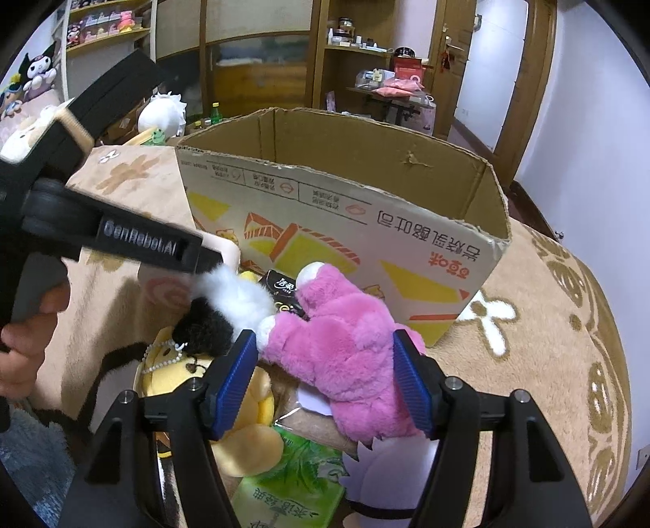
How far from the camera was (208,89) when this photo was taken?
1.112 m

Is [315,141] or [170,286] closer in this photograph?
[170,286]

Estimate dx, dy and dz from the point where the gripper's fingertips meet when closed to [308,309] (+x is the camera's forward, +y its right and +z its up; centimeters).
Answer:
(0.6, -1.0, 1.5)

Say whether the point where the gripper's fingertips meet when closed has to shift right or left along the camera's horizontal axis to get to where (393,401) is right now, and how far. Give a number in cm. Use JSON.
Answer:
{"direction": "right", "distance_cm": 3.2}

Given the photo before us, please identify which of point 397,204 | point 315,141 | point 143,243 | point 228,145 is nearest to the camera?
point 143,243

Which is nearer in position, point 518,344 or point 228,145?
point 518,344

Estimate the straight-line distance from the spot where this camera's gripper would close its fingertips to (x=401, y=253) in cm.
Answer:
6.1

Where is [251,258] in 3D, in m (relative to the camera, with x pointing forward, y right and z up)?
(0.206, -0.062, 0.010)

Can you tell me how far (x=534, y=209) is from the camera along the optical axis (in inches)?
50.05

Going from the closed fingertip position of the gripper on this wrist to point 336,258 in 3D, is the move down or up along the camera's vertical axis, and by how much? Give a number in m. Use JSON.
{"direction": "up", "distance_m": 0.044}

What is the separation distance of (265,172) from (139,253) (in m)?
0.083

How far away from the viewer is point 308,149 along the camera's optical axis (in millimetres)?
264

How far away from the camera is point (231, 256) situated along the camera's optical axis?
0.610 ft

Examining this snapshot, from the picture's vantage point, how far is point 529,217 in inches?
52.29

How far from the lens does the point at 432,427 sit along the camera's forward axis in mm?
59

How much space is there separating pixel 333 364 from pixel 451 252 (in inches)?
3.14

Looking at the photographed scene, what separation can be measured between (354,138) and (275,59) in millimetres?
1309

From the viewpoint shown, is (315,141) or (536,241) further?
(536,241)

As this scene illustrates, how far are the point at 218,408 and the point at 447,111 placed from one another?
197.0 centimetres

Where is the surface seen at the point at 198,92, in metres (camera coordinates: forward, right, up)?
(1.215, -0.849, 1.197)

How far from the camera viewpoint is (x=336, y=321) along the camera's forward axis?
119mm

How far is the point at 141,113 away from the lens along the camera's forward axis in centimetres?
71.2

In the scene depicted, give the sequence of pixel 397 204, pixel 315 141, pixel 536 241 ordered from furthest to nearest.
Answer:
pixel 536 241
pixel 315 141
pixel 397 204

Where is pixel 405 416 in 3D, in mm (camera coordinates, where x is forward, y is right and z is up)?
(101, 39, -70)

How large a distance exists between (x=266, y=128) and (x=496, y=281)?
31.1cm

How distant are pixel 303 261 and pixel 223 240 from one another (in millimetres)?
70

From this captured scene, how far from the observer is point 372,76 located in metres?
0.935
